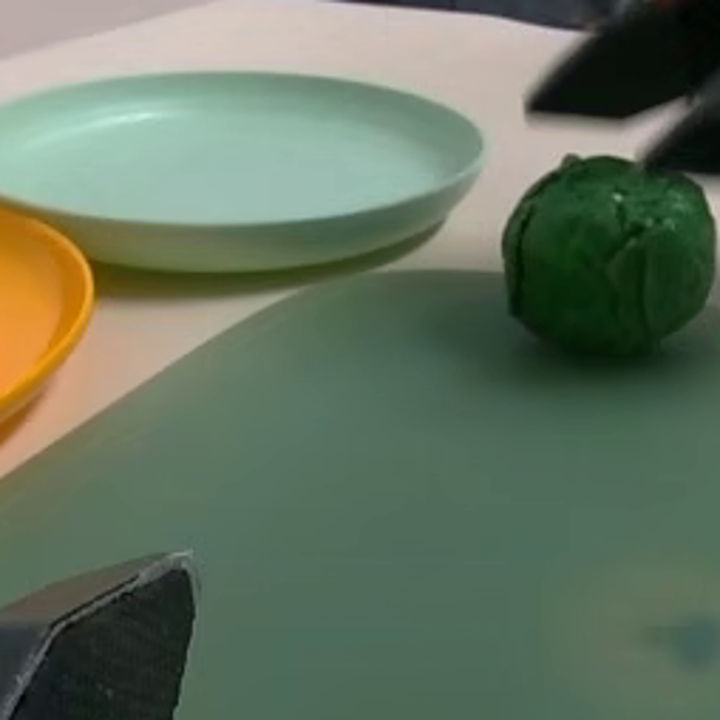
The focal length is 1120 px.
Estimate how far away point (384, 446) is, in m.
0.265
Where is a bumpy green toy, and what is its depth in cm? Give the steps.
Location: (608, 242)
Edges: (505, 256), (712, 256)
Size in the image = 712 - 505 = 207 px
Real size ≈ 5.3 cm
Distance = focal length · real size / size in the image = 1120 · 5.3 / 207 = 28.7 cm
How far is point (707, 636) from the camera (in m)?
0.210
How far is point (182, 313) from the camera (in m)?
0.331
